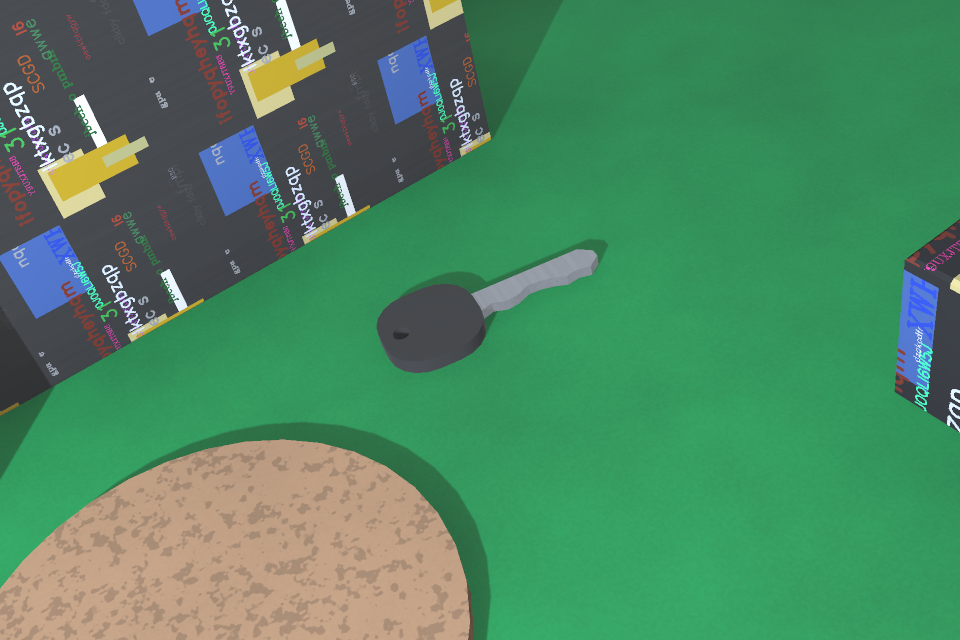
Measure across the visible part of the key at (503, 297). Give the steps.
Actual size: about 5.5 cm
Edges: (383, 348), (597, 259)
Size in pixels = sqrt((597 - 383)^2 + (348 - 259)^2) = 232 px
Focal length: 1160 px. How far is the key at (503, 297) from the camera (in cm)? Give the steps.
Distance = focal length * actual size / size in pixels = 1160 * 5.5 / 232 = 27.5 cm
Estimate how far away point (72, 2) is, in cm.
24.1
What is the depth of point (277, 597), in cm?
22.1
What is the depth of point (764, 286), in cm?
26.3
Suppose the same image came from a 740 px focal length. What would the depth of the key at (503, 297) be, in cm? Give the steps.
Distance = focal length * actual size / size in pixels = 740 * 5.5 / 232 = 17.5 cm
